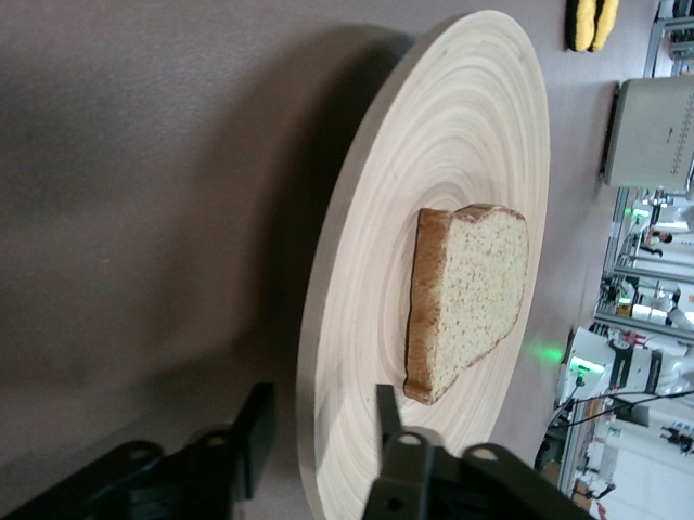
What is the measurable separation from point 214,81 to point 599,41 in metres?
0.62

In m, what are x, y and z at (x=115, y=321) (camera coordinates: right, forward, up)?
(-0.070, 0.124, -0.017)

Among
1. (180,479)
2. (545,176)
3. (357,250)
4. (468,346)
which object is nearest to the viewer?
(180,479)

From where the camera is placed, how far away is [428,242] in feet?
0.78

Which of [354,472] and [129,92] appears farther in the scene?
[354,472]

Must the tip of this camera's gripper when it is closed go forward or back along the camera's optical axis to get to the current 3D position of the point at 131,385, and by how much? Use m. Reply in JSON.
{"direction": "back", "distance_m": 0.032}

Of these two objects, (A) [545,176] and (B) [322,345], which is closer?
(B) [322,345]

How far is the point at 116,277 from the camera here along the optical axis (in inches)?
4.80

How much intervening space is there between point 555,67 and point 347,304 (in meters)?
0.47

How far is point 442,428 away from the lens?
0.30m

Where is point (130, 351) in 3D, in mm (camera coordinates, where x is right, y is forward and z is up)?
(-68, 130, -27)

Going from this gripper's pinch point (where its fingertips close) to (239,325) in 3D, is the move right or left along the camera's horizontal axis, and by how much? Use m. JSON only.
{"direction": "left", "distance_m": 0.033}

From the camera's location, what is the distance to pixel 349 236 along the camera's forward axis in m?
0.14

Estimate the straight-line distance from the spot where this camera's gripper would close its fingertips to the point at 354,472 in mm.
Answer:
50

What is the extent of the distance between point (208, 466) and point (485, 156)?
0.25 metres

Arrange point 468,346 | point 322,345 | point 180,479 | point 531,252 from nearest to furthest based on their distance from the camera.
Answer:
point 180,479, point 322,345, point 468,346, point 531,252

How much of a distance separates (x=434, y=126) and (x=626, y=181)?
102.3 cm

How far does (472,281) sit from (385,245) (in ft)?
0.30

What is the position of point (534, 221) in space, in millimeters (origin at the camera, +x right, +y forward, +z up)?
(157, 359, 37)

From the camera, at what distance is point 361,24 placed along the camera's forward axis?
190mm

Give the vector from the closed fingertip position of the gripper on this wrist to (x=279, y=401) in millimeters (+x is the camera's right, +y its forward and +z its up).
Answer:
(-23, 30, -1)

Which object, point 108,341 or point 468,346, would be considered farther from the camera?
point 468,346

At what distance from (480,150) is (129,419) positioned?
0.799 feet

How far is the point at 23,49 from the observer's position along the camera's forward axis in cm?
9.5

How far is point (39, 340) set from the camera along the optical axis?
10.9 centimetres

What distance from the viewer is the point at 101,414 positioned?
125 mm

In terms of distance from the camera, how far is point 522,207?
0.34m
